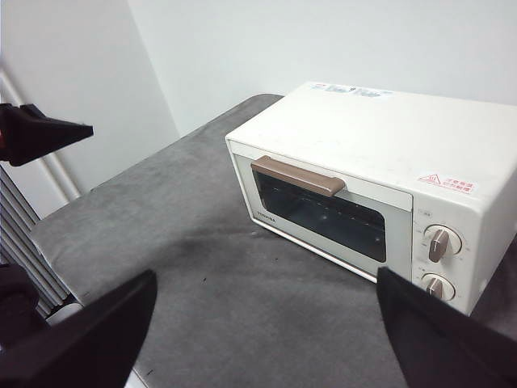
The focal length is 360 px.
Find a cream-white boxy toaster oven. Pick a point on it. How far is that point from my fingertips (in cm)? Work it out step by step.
Where the fingertips would meet: at (268, 280), depth ≈ 12.3 cm
Cream-white boxy toaster oven: at (374, 178), depth ≈ 39.2 cm
Forward = object depth − fingertip depth = 39.2 − 12.3 = 26.9 cm
Right of the fingertips ≈ 11.7 cm
Down from the fingertips ≈ -4.5 cm
Straight-line distance = √(forward² + right² + down²) = √(26.9² + 11.7² + (-4.5)²) = 29.7 cm
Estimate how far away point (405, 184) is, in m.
0.372
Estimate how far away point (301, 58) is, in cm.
99.7
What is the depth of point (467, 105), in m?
0.468
